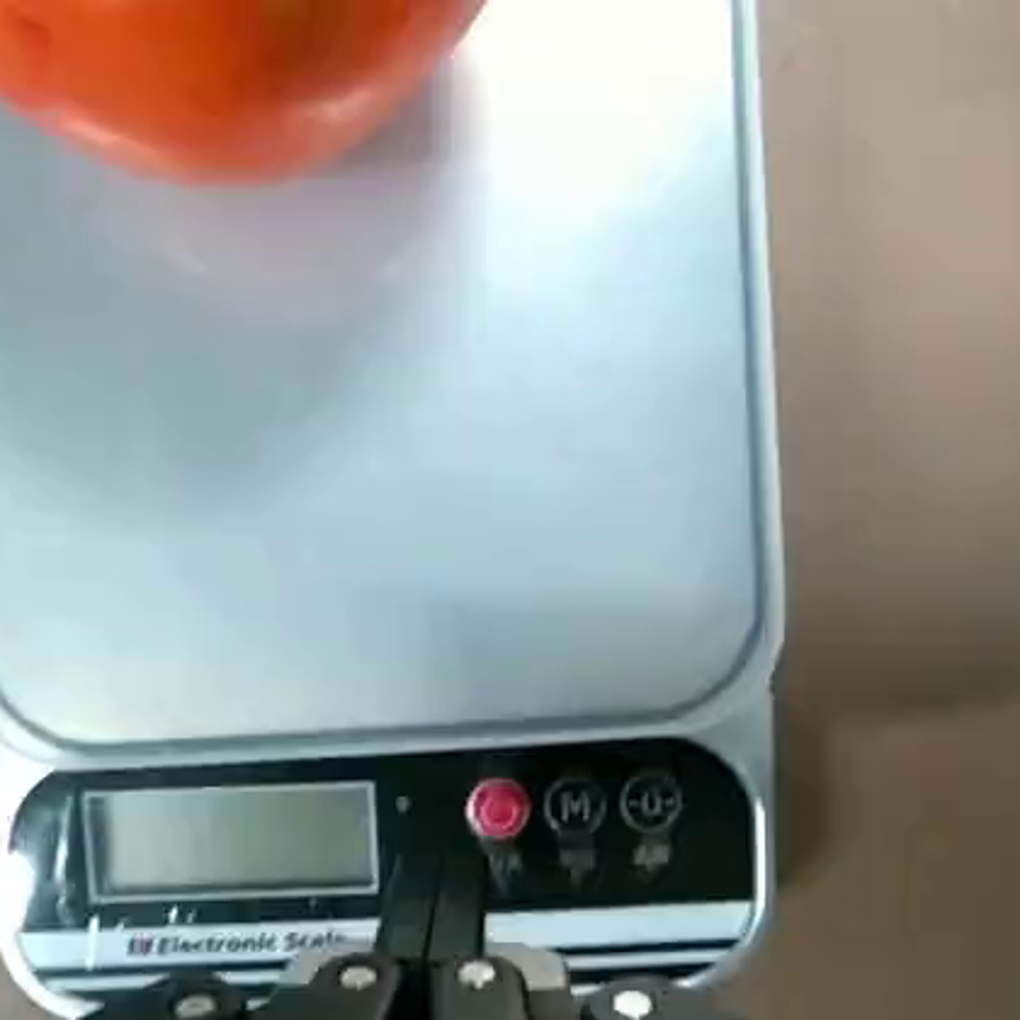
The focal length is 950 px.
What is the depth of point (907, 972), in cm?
20.6
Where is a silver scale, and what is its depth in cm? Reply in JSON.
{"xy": [348, 486], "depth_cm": 16.5}
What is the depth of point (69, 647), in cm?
16.3
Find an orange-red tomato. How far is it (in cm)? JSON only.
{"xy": [205, 74], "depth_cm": 10.8}
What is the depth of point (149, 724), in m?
0.17
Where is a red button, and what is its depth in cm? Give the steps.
Pixel: (499, 812)
Edge pixels: (467, 809), (530, 809)
Size in pixels = 530 - 467 = 63 px
Actual size ≈ 1.2 cm
Distance from the camera = focal length · actual size / size in pixels = 950 · 1.2 / 63 = 18.1 cm
